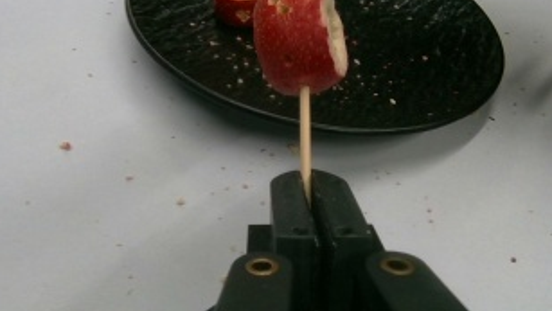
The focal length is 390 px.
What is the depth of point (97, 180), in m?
0.15
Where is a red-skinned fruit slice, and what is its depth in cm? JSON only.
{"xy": [299, 44], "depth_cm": 8.4}
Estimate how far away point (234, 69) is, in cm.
18.7
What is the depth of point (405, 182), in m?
0.17
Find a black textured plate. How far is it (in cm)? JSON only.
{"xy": [425, 45], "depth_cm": 22.5}
